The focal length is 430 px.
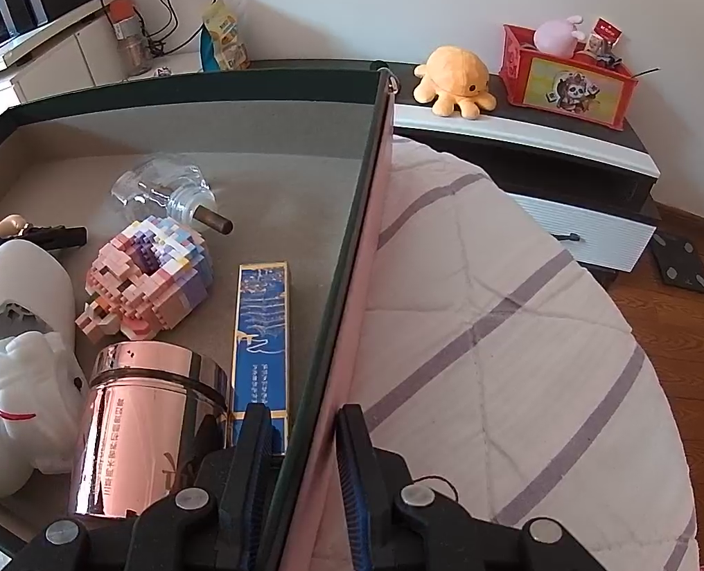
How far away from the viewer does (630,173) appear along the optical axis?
2.751ft

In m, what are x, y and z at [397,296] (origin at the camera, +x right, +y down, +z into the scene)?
(0.019, 0.004, 0.177)

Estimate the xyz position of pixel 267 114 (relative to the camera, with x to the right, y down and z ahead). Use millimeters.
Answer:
(-45, -97, 223)

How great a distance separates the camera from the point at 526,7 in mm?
918

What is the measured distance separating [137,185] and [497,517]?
214 millimetres

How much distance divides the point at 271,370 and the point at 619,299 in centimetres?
124.6

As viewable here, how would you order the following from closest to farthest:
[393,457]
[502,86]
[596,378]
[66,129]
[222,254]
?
[393,457] → [596,378] → [222,254] → [66,129] → [502,86]

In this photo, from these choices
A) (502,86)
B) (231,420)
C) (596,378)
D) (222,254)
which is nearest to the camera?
(231,420)

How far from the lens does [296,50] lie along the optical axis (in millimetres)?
1124

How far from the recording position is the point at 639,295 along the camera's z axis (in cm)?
108.4

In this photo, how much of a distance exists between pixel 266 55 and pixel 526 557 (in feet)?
4.41

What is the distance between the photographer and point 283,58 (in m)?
1.15

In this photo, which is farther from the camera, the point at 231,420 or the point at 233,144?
the point at 233,144

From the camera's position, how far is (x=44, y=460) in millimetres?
104

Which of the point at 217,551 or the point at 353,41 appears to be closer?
the point at 217,551

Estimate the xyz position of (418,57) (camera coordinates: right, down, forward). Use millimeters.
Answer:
(206, -656, 1101)

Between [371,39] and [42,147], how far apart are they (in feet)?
3.48

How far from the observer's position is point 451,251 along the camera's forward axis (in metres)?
0.19

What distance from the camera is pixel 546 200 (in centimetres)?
91.9

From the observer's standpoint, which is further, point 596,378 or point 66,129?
point 66,129

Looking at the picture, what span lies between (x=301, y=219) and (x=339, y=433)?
125 mm

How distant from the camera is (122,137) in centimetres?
24.2

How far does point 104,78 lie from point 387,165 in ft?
3.89
